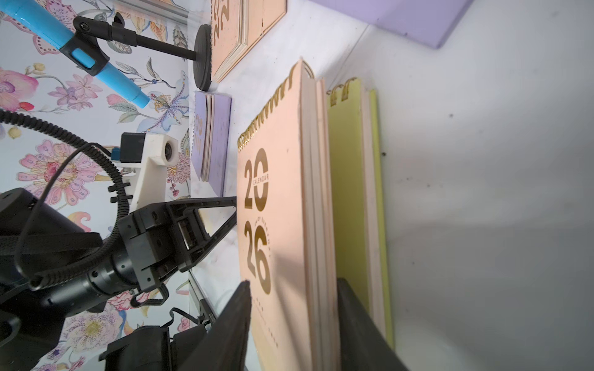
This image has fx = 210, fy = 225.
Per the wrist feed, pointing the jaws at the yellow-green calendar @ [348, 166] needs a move up.
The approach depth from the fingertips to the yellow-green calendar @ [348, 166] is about 4 centimetres.
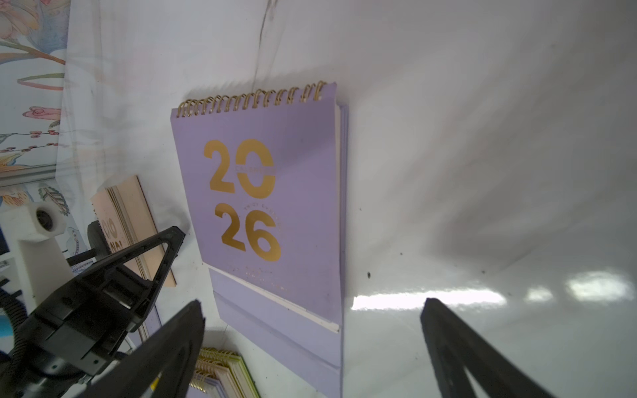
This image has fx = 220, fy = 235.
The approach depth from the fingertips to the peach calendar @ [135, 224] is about 21 centimetres.
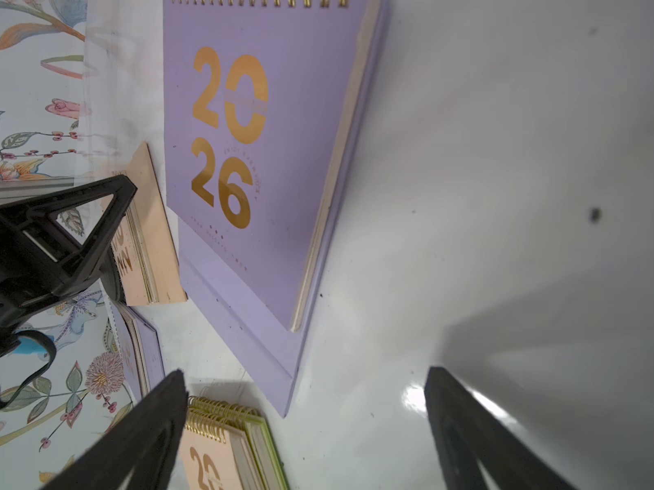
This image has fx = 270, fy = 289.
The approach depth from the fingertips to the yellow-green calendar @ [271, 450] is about 5 centimetres.
